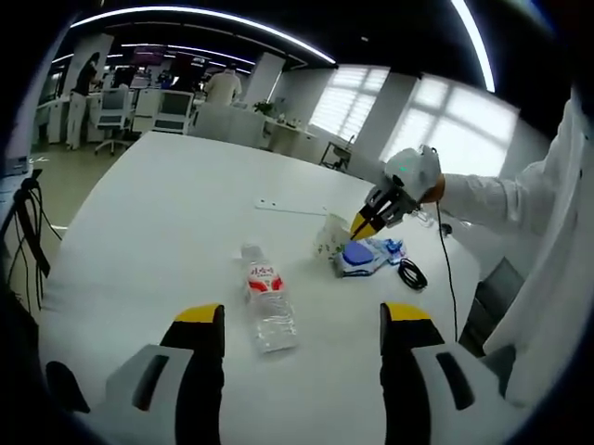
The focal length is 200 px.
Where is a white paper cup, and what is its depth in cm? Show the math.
Position in the image: (332, 236)
Edge pixels: (322, 258), (343, 219)
Size in the image = sqrt((343 - 322)**2 + (258 - 219)**2) = 44 px
Actual size ~ 8.4 cm
Distance from the camera = focal length * actual size / size in the image = 200 * 8.4 / 44 = 38.2 cm
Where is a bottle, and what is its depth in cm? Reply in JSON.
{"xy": [269, 306], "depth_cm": 22.6}
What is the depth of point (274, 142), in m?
4.094
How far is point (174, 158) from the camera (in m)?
0.541
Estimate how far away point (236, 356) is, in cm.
18.9
